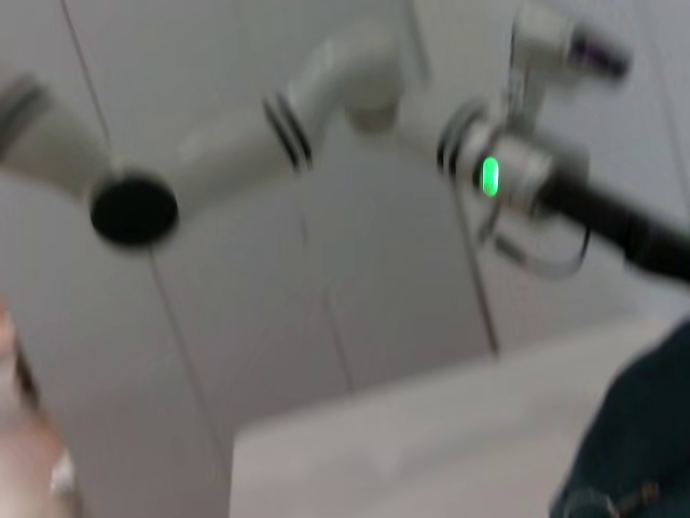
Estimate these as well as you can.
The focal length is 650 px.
Question: Between point x=333, y=310 and point x=672, y=200, what's closest to the camera? Tell me briefly.
Answer: For point x=333, y=310 versus point x=672, y=200, closer to the camera is point x=672, y=200.

Question: Can you tell how far point x=314, y=94 is from the camera? Tell me briefly.
Answer: Relative to the camera, point x=314, y=94 sits at a depth of 0.61 m.

Question: is point x=17, y=398 closer than 3 m to the camera
True or false?
Answer: True.

Question: What's the range from the camera to point x=3, y=222? Tell me briefly.
Answer: Point x=3, y=222 is at a depth of 1.44 m.

Question: Find the distance between point x=222, y=249 and the camera. Tell me briefly.
Answer: Along the camera's viewing axis, point x=222, y=249 is 1.53 m out.

